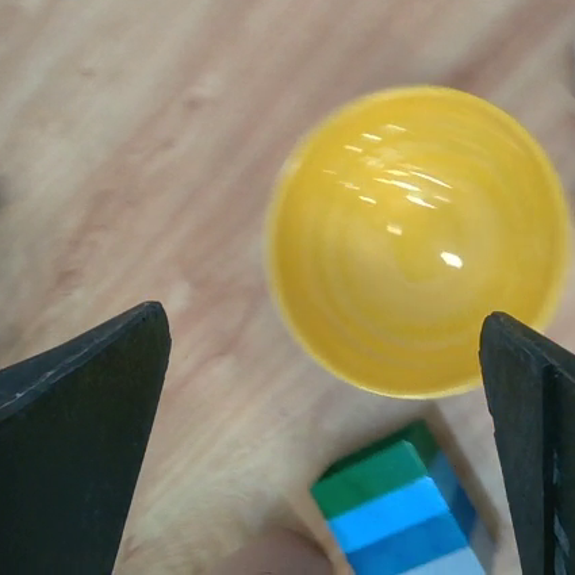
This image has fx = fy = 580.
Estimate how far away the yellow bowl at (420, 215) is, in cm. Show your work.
True size ~ 12.6 cm
Edge pixels: (300, 342), (530, 135)
Size in pixels = sqrt((530 - 300)**2 + (342 - 135)**2) = 309 px
Distance = focal length * true size / size in pixels = 580 * 12.6 / 309 = 23.7 cm
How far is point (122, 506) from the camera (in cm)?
12.0
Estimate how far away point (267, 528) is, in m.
0.35
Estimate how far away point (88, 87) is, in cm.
37.5
